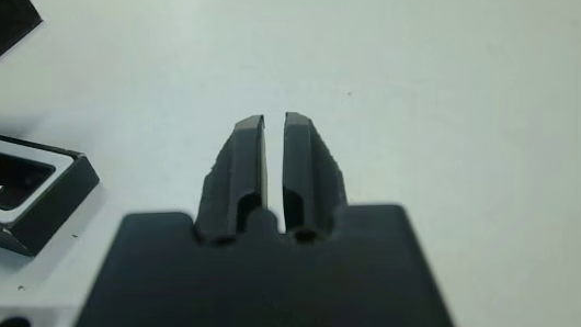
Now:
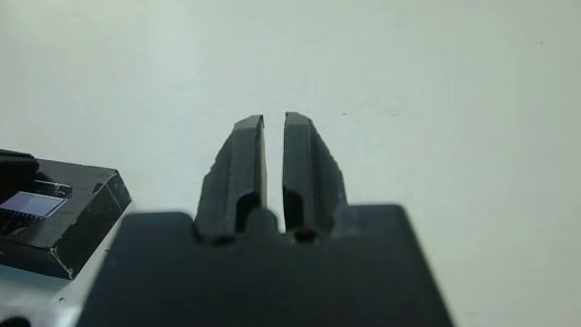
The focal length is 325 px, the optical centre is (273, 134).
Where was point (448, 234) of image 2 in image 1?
[451, 233]
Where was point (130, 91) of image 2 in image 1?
[121, 57]
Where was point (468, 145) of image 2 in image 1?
[482, 133]
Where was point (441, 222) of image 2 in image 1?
[443, 219]
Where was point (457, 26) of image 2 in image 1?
[481, 1]
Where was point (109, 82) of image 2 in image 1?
[99, 47]
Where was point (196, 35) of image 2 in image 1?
out of view
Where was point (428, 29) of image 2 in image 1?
[448, 2]
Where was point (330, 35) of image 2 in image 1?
[340, 5]
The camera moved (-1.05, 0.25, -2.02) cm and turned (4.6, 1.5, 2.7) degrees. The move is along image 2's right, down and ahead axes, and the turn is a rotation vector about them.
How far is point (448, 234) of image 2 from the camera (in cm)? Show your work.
Same point in image 1: (451, 233)
Lens distortion: small
With the camera's turn undone = (451, 233) rotated by (-4.6, -1.5, -2.7) degrees = (450, 252)
Disparity in y = 252 - 234 = 18 px
Pixels from centre = 252 - 134 = 118 px
Depth = (focal length · move down - pixels from centre · move ahead) / disparity = (325 · 0.25 - 118 · (-2.02)) / 18 = (81.25 - (-238.36)) / 18 = 319.61 / 18 = 17.8 cm
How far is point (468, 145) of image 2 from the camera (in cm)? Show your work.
Same point in image 1: (482, 133)
Lens distortion: small
With the camera's turn undone = (482, 133) rotated by (-4.6, -1.5, -2.7) degrees = (471, 149)
Disparity in y = 149 - 145 = 4 px, too small to triangulate
Depth ≈ 22.7 cm
